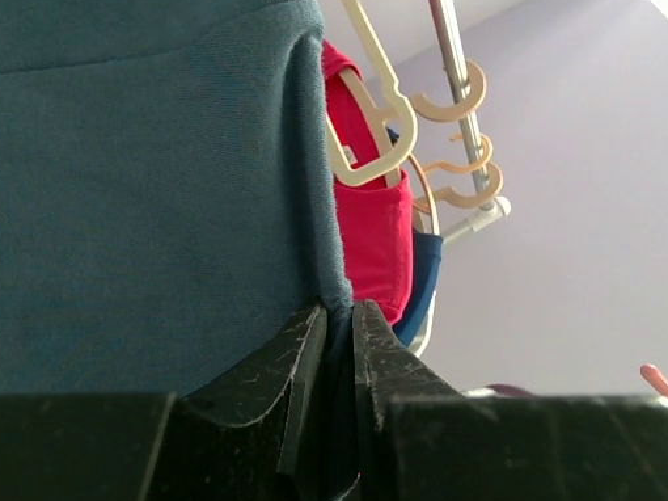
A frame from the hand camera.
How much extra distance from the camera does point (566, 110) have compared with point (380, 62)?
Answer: Approx. 14.5 inches
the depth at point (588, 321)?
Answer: Approx. 26.3 inches
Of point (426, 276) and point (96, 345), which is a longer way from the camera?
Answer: Point (426, 276)
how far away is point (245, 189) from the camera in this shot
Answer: Approx. 5.8 inches
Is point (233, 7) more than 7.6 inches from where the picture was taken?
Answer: No
